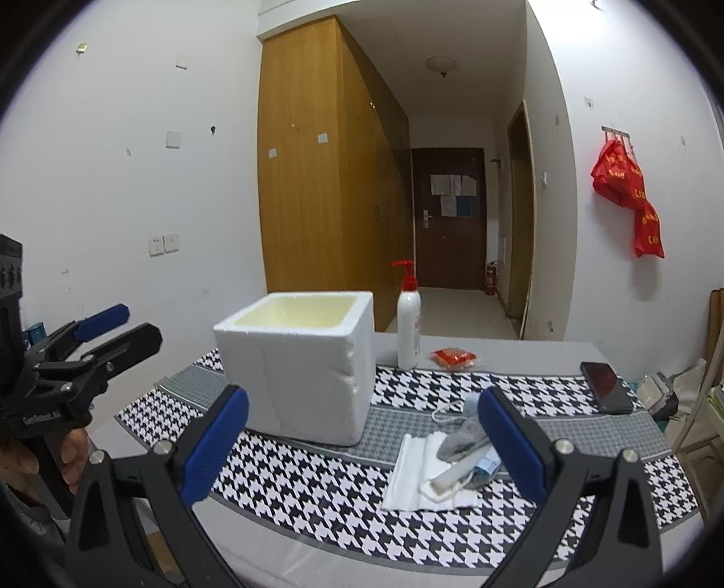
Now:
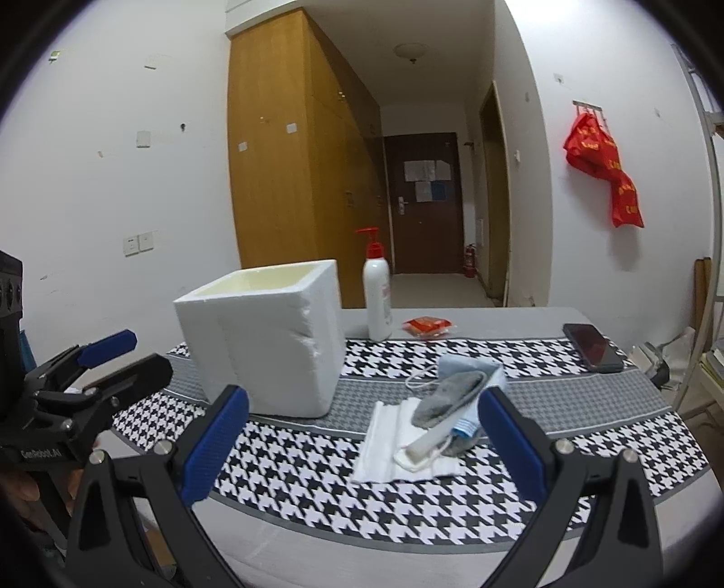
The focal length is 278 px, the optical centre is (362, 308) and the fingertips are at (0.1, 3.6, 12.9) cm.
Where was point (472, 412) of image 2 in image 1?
[494, 452]
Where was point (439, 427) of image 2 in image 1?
[462, 462]
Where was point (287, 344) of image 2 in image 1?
[328, 381]
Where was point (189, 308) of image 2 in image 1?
[229, 337]
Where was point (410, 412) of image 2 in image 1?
[436, 446]
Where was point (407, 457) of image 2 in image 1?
[432, 489]
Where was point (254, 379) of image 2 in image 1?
[291, 408]
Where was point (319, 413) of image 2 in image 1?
[351, 442]
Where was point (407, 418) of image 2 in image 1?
[433, 451]
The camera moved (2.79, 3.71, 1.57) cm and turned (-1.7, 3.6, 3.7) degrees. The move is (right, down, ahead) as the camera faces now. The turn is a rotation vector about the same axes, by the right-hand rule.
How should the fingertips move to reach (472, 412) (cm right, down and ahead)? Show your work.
In image 1: (494, 452)
Lens distortion: too large to triangulate
Depth by eye ≈ 23.9 cm
Right of the camera ≈ 10.6 cm
Down from the camera ≈ 10.0 cm
From the fingertips = (right, down, depth) - fingertips = (10.6, 10.0, 23.9) - (0.1, 3.6, 12.9) = (10.5, 6.4, 11.0) cm
Would closing now pinch that exact spot? no
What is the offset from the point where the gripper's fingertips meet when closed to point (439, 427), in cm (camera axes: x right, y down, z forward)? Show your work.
In image 1: (462, 462)
Lens distortion: too large to triangulate
Depth by eye ≈ 25.1 cm
Right of the camera ≈ 7.7 cm
Down from the camera ≈ 11.9 cm
From the fingertips = (right, down, depth) - fingertips = (7.7, 11.9, 25.1) - (0.1, 3.6, 12.9) = (7.6, 8.3, 12.2) cm
Would closing now pinch that exact spot? no
